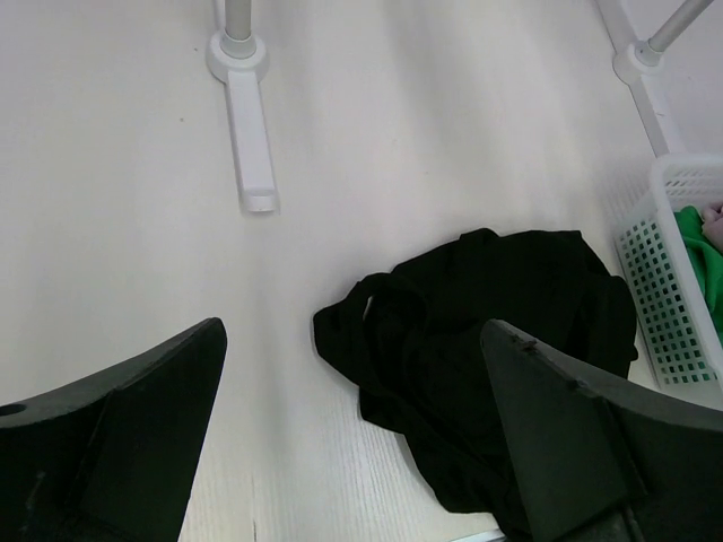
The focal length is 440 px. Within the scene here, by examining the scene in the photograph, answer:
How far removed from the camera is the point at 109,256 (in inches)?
15.21

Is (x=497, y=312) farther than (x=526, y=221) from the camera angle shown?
No

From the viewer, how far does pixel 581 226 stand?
1.655ft

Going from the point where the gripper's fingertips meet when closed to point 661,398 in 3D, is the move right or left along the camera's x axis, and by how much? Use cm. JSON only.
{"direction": "right", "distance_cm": 6.0}

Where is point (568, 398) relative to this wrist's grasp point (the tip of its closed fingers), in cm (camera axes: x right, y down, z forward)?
(4.5, 0.6, -5.8)

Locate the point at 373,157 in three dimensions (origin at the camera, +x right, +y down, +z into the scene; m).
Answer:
(0.011, -0.127, 0.475)

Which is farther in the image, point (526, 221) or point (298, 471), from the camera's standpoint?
point (526, 221)

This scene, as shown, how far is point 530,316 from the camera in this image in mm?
411

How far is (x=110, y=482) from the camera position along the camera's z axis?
0.08m

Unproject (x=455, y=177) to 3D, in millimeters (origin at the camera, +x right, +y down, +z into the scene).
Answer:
(103, -108, 489)

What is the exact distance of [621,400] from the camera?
0.265ft

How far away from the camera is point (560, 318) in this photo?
1.347 feet

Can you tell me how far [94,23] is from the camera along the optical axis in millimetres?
456

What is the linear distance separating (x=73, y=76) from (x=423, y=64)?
378 millimetres

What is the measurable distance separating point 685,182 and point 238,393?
0.48 metres

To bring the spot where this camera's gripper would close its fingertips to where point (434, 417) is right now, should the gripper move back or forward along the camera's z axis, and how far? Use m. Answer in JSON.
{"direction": "forward", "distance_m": 0.221}

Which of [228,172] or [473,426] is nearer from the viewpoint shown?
[473,426]

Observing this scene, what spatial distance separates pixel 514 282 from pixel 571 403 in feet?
1.13

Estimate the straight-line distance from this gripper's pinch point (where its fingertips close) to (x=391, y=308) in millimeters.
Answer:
261

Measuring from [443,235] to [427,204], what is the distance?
37mm

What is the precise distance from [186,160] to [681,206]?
52.1cm

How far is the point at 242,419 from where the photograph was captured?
1.206ft

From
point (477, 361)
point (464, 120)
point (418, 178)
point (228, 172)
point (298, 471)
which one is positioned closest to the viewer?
point (298, 471)

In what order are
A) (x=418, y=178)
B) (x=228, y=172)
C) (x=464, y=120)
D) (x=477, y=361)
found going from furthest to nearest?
1. (x=464, y=120)
2. (x=418, y=178)
3. (x=228, y=172)
4. (x=477, y=361)

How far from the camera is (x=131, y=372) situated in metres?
0.10

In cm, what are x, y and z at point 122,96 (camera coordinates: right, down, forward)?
(-24.1, -17.9, 43.7)

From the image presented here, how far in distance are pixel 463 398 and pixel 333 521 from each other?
0.15 m
